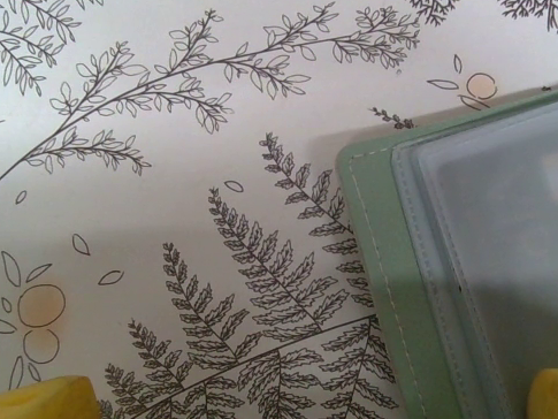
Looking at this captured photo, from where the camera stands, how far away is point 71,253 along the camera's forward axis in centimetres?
11.9

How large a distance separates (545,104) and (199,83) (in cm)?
8.8

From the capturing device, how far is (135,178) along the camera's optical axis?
121 mm

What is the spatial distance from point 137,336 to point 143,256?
0.066 ft

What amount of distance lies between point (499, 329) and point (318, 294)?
4.1 cm

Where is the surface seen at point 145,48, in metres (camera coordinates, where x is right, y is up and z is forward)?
(-0.037, 0.044, 0.128)

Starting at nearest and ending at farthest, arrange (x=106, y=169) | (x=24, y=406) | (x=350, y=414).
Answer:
1. (x=24, y=406)
2. (x=350, y=414)
3. (x=106, y=169)

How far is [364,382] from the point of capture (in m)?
0.102

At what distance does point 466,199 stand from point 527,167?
0.016 metres

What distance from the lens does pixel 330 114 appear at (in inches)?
4.58

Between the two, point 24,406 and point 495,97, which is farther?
point 495,97

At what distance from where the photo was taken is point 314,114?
0.117 meters

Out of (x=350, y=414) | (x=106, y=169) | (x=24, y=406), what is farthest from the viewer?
(x=106, y=169)

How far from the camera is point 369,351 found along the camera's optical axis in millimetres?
103

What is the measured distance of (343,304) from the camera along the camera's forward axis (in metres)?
0.106

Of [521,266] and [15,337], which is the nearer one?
[521,266]

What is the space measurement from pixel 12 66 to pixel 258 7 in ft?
0.236

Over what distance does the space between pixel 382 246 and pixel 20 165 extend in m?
0.099

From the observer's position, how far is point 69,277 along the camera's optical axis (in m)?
0.118

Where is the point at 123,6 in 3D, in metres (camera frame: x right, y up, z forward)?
(-0.044, 0.057, 0.132)

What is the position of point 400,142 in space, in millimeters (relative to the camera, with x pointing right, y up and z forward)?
(30, 17, 110)

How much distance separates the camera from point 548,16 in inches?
4.46
